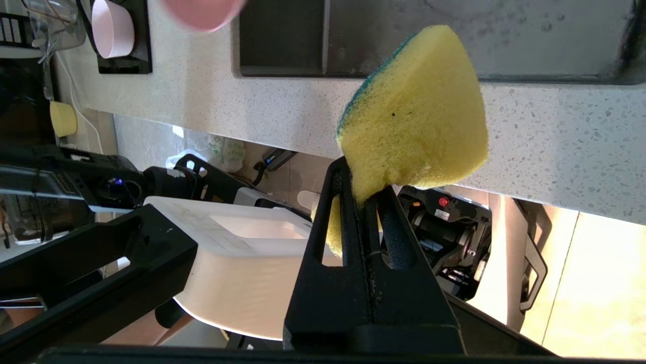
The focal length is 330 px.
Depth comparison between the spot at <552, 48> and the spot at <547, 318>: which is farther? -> The spot at <547, 318>.
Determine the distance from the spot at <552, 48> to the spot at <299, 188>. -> 148.3 cm.
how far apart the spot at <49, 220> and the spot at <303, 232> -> 112.7 cm.
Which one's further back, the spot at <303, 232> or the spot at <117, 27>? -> The spot at <117, 27>.
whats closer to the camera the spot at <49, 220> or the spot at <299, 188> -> The spot at <49, 220>.
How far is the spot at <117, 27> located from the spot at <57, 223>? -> 81.3 cm.
